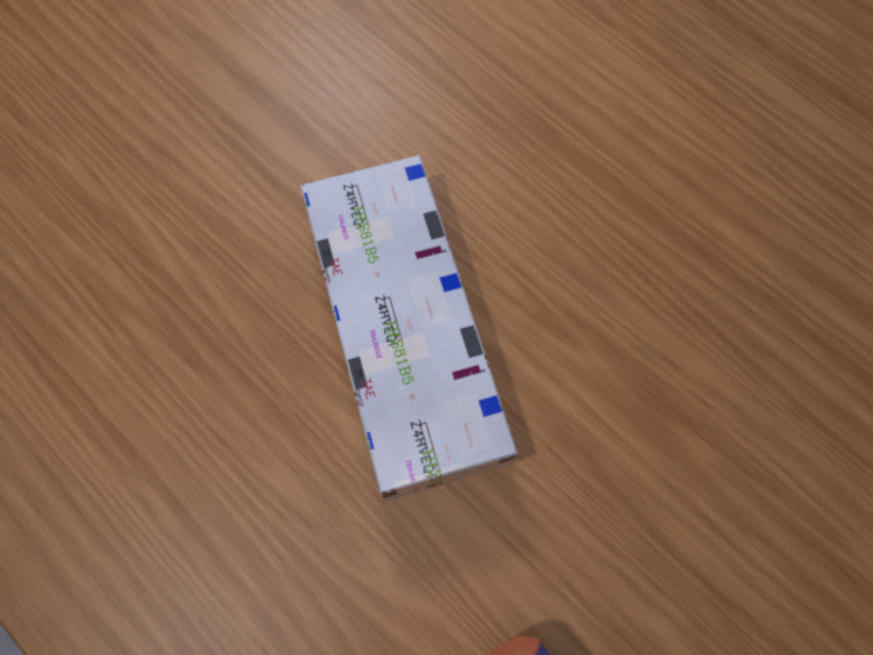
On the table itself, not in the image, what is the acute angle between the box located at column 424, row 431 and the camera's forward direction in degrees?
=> about 17°
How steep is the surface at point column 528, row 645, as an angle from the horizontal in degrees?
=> about 75°
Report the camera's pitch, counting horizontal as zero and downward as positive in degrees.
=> about 71°
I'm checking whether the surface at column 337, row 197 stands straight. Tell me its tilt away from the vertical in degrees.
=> about 90°
